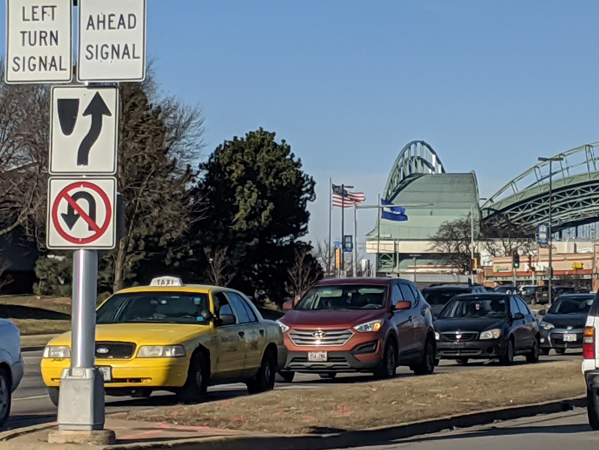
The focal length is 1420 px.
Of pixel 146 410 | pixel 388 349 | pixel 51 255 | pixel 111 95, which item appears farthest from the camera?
pixel 51 255

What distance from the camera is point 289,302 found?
26185 mm

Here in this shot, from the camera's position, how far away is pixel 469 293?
3240cm

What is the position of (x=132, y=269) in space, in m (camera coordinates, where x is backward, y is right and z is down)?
(-62.91, -7.28, 1.95)

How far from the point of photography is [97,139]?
512 inches

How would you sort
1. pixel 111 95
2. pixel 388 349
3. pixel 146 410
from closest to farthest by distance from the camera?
1. pixel 111 95
2. pixel 146 410
3. pixel 388 349

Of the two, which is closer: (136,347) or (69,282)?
(136,347)

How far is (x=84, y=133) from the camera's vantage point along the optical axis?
513 inches

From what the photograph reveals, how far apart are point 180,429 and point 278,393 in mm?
4816

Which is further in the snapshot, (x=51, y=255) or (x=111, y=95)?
(x=51, y=255)

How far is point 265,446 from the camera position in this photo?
14084 millimetres

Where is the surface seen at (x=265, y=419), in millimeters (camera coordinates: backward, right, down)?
(-15776, -367, 2138)

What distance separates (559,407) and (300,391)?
3590 mm

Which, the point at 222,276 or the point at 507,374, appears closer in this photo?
the point at 507,374

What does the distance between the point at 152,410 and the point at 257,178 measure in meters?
52.5

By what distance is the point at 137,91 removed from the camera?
60.1 m

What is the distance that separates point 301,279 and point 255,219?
212 inches

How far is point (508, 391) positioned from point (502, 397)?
84cm

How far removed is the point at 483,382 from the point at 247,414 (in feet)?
21.5

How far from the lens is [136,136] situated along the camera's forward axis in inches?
2309

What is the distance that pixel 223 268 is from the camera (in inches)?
2655

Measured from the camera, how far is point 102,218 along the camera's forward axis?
42.3ft

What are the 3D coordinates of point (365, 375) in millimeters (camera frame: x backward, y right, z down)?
(-25737, 1201, 2709)
